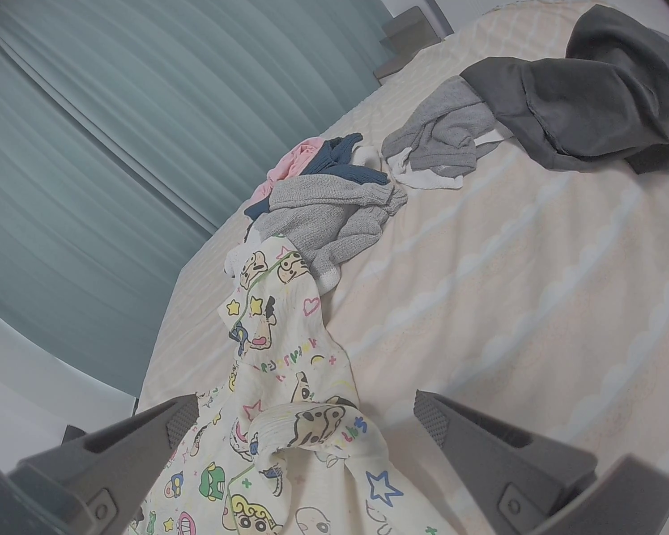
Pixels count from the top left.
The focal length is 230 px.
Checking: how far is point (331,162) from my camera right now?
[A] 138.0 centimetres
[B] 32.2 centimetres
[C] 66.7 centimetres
B
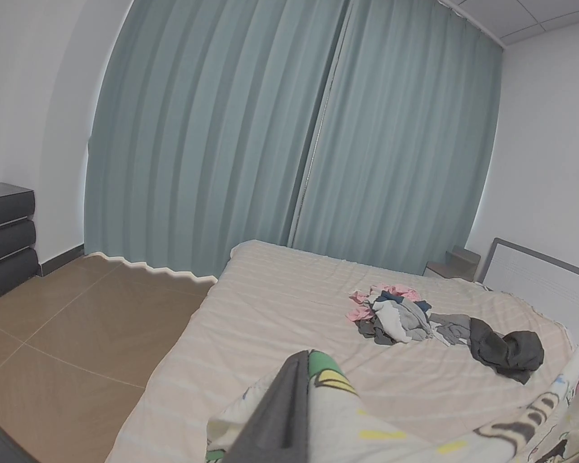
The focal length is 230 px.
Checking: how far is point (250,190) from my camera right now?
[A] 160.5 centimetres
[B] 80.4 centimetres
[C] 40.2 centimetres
A
